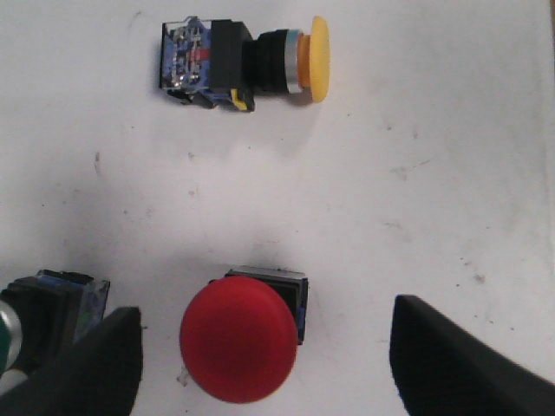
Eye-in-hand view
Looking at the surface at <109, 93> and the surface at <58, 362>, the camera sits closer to the surface at <58, 362>.
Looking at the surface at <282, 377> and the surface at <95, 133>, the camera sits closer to the surface at <282, 377>.
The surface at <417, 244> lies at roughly 0.213 meters from the camera.
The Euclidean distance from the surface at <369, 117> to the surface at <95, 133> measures 0.151 meters.
